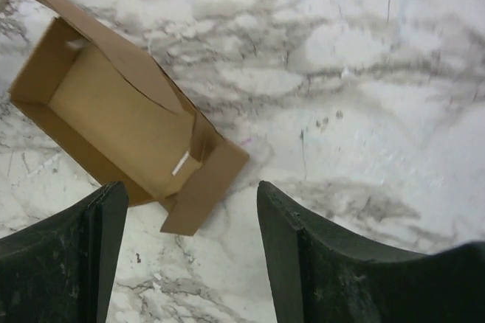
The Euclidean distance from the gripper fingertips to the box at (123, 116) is 21 cm.
